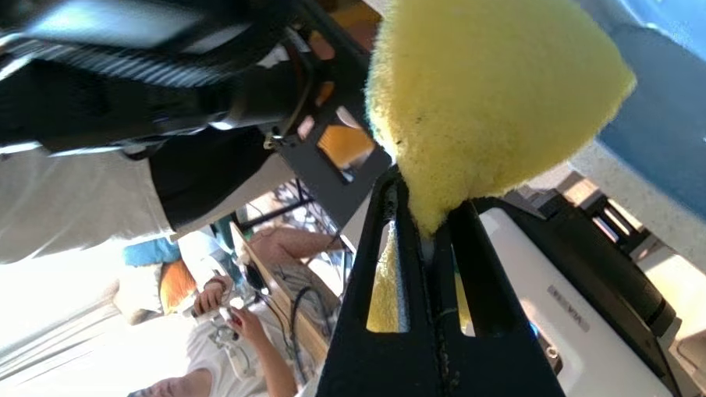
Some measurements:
> is the surface at <211, 112> more distant from the lens than the surface at <645, 130>
Yes.
> What distance separates the surface at <622, 395> from the surface at <633, 196>? No need to be exact. Tell me briefly.
16 cm or so.
> How far does the surface at <290, 71> sit from the surface at <211, 112>? No need to be exact. Answer in a sentence.
It's about 10 cm.
> Estimate depth: the surface at <633, 196>. No need to be exact. Tell me briefly.
26 cm.
> Work out how far the surface at <656, 122> is from the camera's viewpoint. No need to be exact. Tell me briefly.
25 cm.
